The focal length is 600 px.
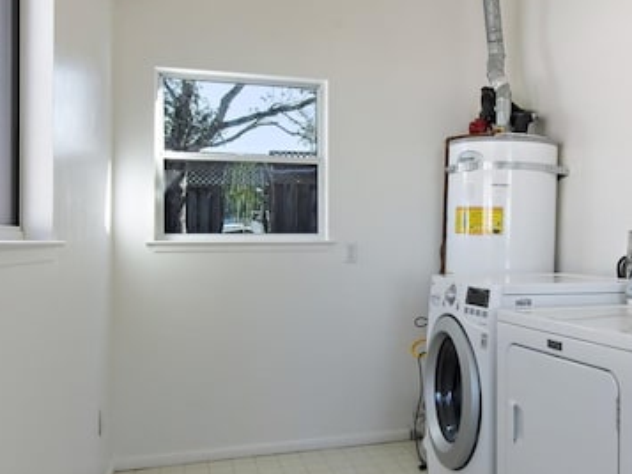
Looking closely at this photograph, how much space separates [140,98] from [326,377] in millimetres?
1784

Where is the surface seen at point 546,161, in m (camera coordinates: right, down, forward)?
(1.18, -0.39, 2.95)

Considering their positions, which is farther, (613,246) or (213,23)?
(213,23)

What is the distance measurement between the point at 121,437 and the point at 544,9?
127 inches

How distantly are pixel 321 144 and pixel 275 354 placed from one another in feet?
3.98

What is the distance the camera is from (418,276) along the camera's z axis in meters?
3.53

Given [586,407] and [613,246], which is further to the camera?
[613,246]

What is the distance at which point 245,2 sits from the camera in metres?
3.37

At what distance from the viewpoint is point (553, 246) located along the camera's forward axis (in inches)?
118

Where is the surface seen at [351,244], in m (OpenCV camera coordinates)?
(0.21, 0.05, 3.46)

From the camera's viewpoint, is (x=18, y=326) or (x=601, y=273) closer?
(x=18, y=326)

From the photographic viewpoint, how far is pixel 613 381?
1.42m

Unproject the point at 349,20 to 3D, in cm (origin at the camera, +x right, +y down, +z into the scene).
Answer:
(20, -123, 348)

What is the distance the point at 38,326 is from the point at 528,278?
68.1 inches

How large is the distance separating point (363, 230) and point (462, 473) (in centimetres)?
156

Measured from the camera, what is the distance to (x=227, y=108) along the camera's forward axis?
3.46m

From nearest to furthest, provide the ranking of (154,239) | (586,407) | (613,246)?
(586,407) < (613,246) < (154,239)

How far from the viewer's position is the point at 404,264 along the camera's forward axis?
3515 millimetres

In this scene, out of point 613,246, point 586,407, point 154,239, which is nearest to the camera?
point 586,407

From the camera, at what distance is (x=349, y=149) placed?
3.46 m

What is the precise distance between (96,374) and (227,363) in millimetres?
768

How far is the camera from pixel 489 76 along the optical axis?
3203 mm

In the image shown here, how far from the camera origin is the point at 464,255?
3.00m
